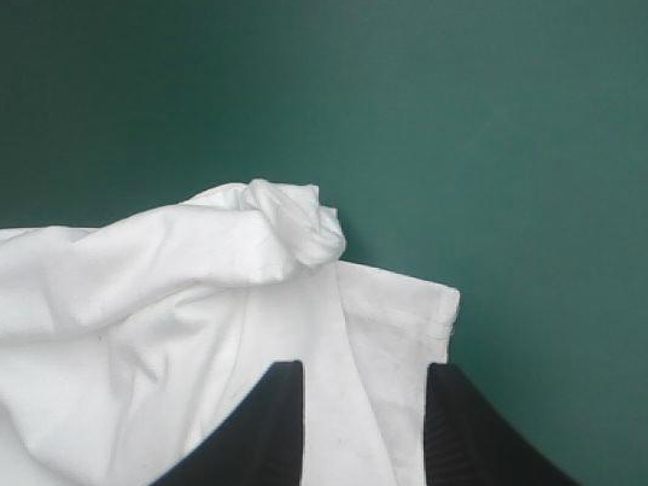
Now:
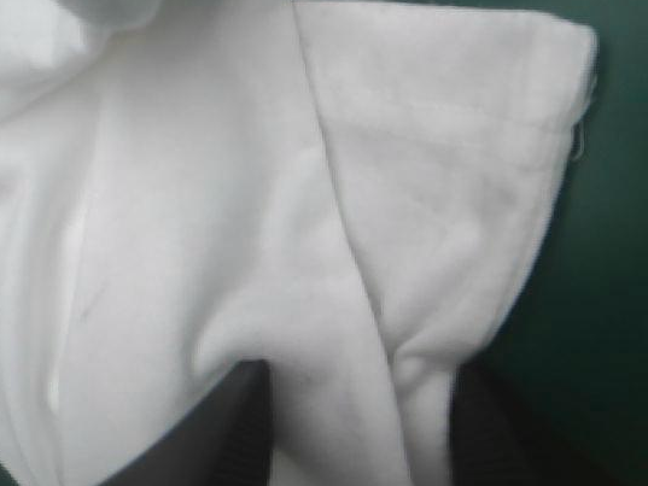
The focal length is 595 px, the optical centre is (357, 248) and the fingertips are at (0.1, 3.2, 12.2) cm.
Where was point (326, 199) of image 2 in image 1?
[346, 346]
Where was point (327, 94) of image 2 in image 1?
[347, 301]
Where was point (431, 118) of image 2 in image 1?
[395, 316]
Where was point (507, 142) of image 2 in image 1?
[430, 329]
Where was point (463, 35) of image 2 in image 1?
[414, 287]
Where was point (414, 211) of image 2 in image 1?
[383, 355]
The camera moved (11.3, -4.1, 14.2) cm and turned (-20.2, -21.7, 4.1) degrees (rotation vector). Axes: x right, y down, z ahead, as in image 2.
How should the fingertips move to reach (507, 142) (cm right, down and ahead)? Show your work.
Same point in image 1: (430, 329)
Lens distortion: small
Corrected for the turn = (430, 329) rotated by (20.2, 21.7, -4.1) degrees = (687, 95)
Disparity in x = 687 - 507 = 180 px
Pixels from centre = 687 - 357 = 330 px
Depth = (focal length * move right - pixels from centre * move ahead) / disparity = (595 * 11.3 - 330 * 14.2) / 180 = (6723.5 - 4686) / 180 = 2037.5 / 180 = 11.3 cm
Right of the camera = (x - centre x) * depth / focal length = (507 - 357) * 11.3 / 595 = 2.8 cm
Down from the camera = (y - centre y) * depth / focal length = (142 - 248) * 11.3 / 595 = -2.0 cm
From the fingertips = (right, down, depth) - fingertips = (2.8, -2.0, 11.3) - (0.1, 3.2, 12.2) = (2.7, -5.2, -0.9) cm
Between the fingers? no
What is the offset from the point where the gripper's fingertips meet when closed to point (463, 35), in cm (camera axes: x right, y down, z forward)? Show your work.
Same point in image 1: (414, 287)
Lens distortion: small
Corrected for the turn = (414, 287) rotated by (20.2, 21.7, -4.1) degrees = (668, 47)
Disparity in x = 668 - 463 = 205 px
Pixels from centre = 668 - 357 = 311 px
Depth = (focal length * move right - pixels from centre * move ahead) / disparity = (595 * 11.3 - 311 * 14.2) / 205 = (6723.5 - 4416.2) / 205 = 2307.3 / 205 = 11.3 cm
Right of the camera = (x - centre x) * depth / focal length = (463 - 357) * 11.3 / 595 = 2.0 cm
Down from the camera = (y - centre y) * depth / focal length = (35 - 248) * 11.3 / 595 = -4.0 cm
From the fingertips = (right, down, depth) - fingertips = (2.0, -4.0, 11.3) - (0.1, 3.2, 12.2) = (1.9, -7.2, -0.9) cm
Between the fingers? no
